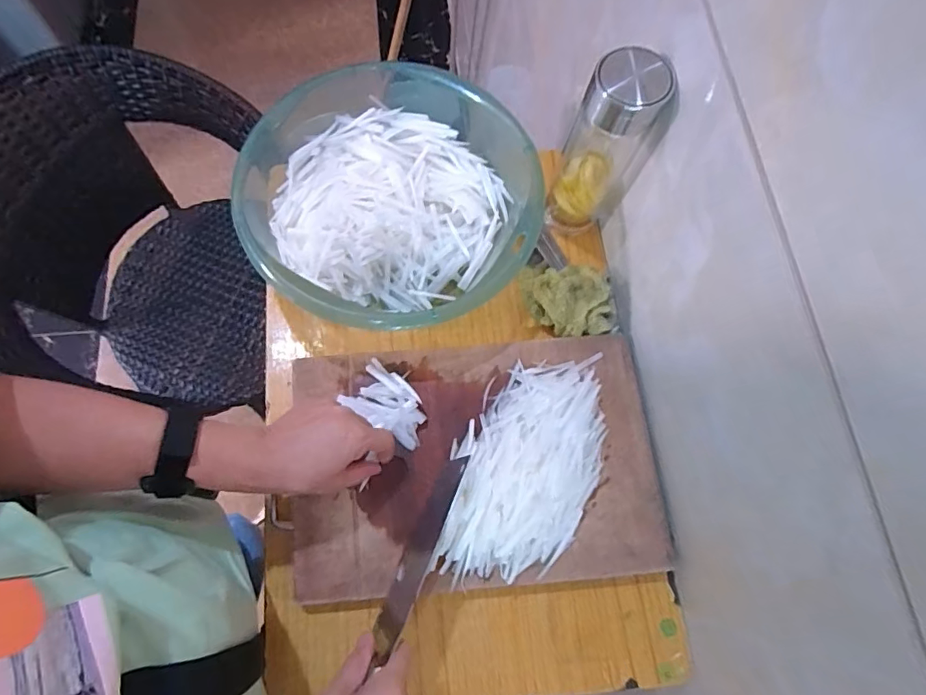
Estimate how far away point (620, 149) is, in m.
0.49
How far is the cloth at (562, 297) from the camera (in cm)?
56.0
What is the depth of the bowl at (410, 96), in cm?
55.4
